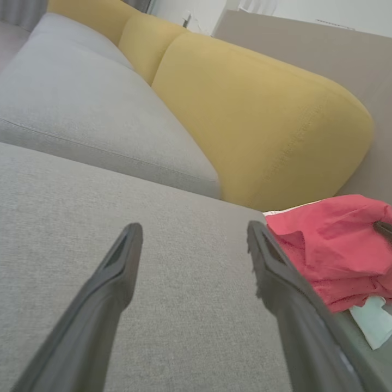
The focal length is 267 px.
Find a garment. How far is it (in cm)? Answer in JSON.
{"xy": [334, 251], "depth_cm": 30.2}
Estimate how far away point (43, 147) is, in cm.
47.2
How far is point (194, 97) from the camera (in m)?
1.024
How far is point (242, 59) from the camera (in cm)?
86.7
